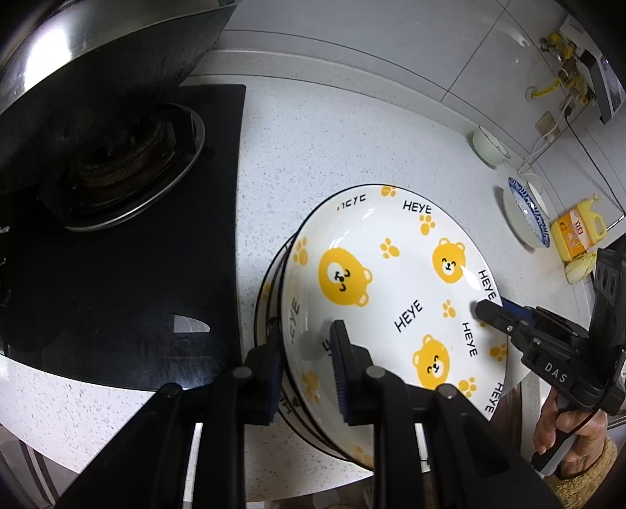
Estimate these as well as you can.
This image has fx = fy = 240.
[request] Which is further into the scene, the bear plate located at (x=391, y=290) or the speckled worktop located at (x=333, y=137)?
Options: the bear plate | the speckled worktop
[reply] the speckled worktop
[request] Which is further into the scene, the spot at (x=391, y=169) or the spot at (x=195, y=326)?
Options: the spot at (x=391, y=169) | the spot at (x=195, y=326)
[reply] the spot at (x=391, y=169)
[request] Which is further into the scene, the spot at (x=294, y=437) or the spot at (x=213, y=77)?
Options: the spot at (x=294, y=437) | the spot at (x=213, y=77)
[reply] the spot at (x=213, y=77)
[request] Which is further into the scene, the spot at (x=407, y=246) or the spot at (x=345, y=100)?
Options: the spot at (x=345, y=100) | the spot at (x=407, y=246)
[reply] the spot at (x=345, y=100)
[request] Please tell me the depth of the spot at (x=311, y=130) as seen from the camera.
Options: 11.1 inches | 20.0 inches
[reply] 11.1 inches
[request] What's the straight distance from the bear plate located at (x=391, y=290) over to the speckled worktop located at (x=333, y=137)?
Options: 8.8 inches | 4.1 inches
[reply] 8.8 inches
